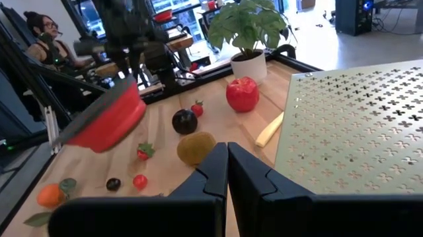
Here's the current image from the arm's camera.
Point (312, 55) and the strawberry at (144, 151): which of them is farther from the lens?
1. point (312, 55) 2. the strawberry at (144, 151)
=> 1. point (312, 55)
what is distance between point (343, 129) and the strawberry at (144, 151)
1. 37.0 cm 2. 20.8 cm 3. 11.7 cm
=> 1. 37.0 cm
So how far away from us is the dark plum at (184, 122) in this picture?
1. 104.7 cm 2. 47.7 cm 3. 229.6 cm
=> 2. 47.7 cm
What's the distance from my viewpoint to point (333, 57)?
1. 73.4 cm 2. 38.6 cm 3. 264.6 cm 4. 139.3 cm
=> 3. 264.6 cm
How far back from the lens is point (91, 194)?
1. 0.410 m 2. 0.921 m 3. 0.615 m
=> 1. 0.410 m
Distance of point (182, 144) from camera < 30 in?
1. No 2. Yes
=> 2. Yes
